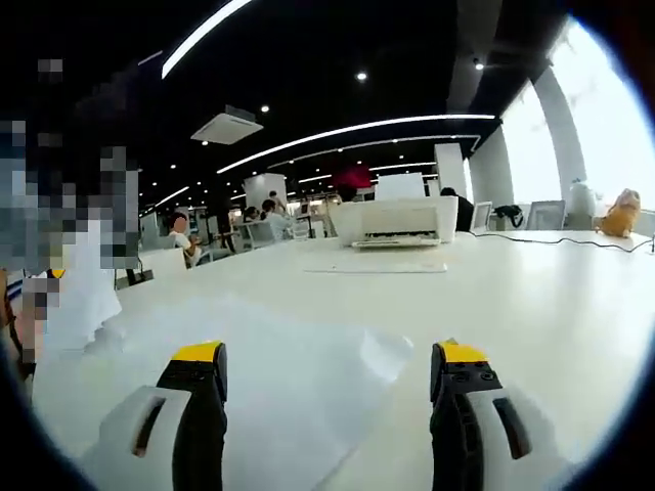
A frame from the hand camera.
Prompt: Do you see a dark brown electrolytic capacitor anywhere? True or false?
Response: false

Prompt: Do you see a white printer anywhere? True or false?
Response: true

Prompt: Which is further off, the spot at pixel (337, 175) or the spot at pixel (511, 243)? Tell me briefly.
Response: Farther: the spot at pixel (337, 175)

